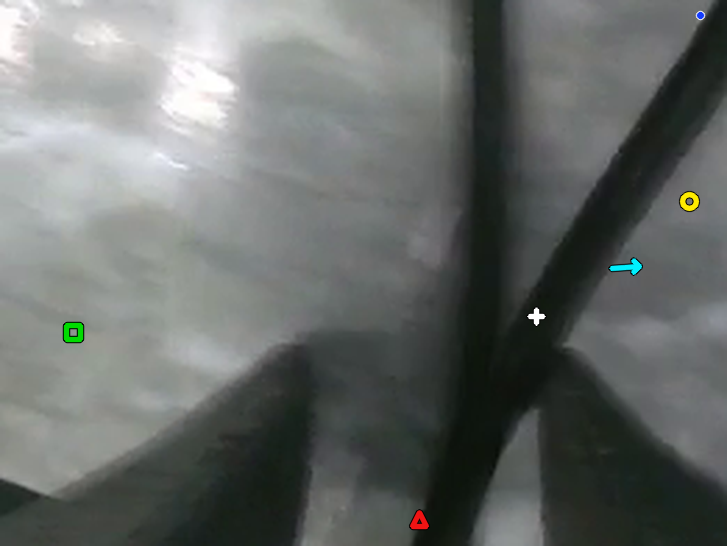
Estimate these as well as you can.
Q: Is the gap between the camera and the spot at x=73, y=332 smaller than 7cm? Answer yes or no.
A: No
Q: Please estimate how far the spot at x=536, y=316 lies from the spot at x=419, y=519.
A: Approx. 3.8cm
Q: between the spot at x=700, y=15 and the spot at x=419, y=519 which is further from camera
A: The spot at x=419, y=519
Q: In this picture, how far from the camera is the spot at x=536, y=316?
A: Approx. 14.5cm
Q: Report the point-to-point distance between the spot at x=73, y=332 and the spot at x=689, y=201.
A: Approx. 8.4cm
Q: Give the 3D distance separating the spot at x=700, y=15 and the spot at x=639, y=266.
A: Approx. 3.4cm
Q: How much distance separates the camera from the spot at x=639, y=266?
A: Approx. 14.3cm
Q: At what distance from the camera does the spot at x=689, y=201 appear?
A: Approx. 13.8cm
